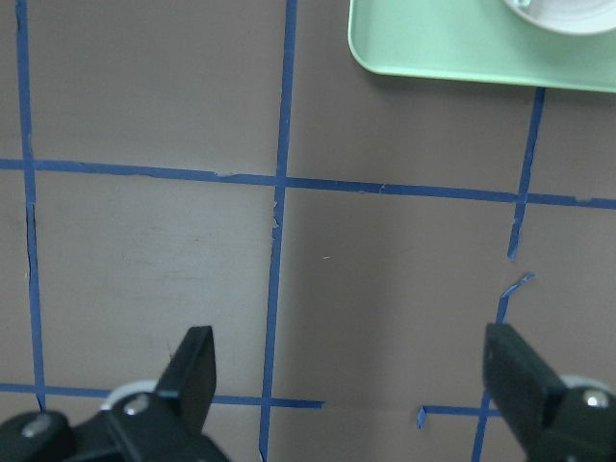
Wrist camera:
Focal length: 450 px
The Euclidean distance from the gripper fingertips to the mint-green rectangular tray at (475, 40) is 359 millimetres.
